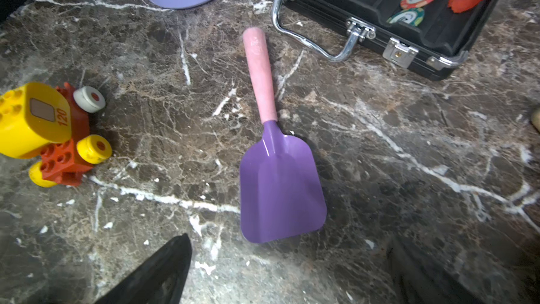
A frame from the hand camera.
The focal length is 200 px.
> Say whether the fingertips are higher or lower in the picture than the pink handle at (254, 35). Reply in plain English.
In the picture, the fingertips appear lower than the pink handle at (254, 35).
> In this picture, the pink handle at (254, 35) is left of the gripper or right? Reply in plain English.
Hmm, left.
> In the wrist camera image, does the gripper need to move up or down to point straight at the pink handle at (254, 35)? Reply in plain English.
The answer is up.
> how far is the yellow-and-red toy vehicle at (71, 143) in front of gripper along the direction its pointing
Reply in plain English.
The yellow-and-red toy vehicle at (71, 143): 11.0 centimeters.
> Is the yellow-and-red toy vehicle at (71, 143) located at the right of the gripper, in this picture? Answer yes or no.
No.
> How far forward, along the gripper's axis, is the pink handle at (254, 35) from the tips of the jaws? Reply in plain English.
The pink handle at (254, 35): 17.4 centimeters.
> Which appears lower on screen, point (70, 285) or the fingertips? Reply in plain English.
Point (70, 285) is lower in the picture.
